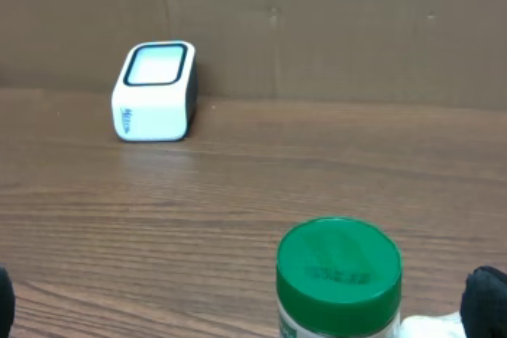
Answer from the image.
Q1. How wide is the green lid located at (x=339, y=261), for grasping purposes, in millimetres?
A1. About 60 mm

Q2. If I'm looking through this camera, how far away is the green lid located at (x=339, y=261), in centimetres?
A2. About 24.1 cm

